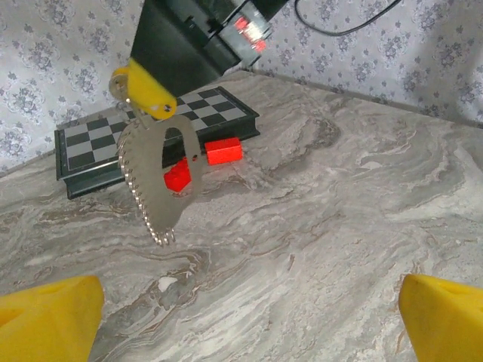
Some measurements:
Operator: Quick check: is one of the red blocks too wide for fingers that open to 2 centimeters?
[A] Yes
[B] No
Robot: A
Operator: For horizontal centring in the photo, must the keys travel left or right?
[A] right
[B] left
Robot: A
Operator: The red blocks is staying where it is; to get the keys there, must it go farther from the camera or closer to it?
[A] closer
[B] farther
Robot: B
